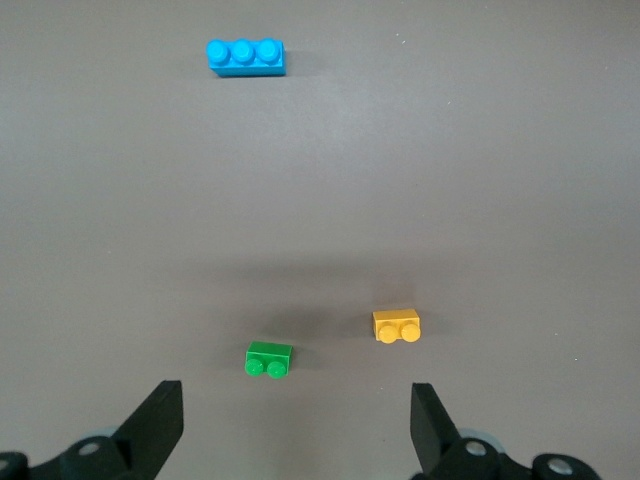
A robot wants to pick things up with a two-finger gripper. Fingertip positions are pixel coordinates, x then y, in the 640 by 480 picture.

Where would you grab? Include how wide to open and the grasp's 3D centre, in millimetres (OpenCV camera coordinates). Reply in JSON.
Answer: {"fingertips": [[368, 325], [421, 325]], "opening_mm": 77, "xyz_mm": [104, 118, 563]}

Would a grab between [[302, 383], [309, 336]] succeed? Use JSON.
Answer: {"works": false, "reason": "misses"}

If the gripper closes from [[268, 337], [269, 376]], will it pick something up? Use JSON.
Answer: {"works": true}

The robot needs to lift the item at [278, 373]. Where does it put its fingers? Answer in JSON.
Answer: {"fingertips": [[239, 351], [298, 361]]}

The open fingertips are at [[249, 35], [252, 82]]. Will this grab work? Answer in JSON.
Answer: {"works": true}

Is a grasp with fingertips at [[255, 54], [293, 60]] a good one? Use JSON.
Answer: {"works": false, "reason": "finger_hits_object"}

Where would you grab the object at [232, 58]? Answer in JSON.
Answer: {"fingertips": [[246, 37], [249, 80]]}

